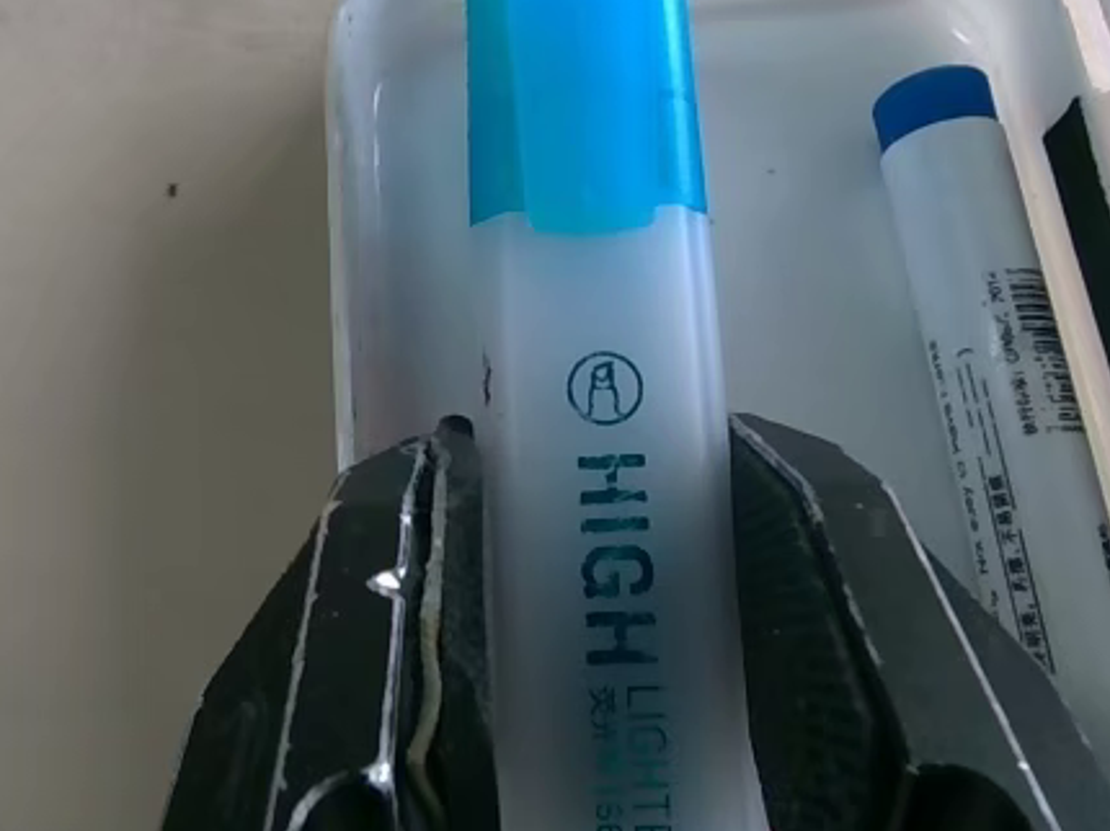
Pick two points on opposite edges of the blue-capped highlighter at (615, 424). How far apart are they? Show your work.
True span ≈ 2.2 cm
Endpoints: (478, 432), (725, 419)
Span in the image = √((725 - 478)² + (432 - 419)²) = 247 px
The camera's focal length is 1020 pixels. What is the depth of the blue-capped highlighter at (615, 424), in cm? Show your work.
Distance from the camera = focal length × true span / span in the image = 1020 × 2.2 / 247 = 9.1 cm
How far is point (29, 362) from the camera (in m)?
0.126
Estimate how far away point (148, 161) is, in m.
0.135
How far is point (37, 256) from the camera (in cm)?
13.1
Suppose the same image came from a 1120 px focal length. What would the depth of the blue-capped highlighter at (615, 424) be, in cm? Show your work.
Distance from the camera = focal length × true span / span in the image = 1120 × 2.2 / 247 = 10.0 cm
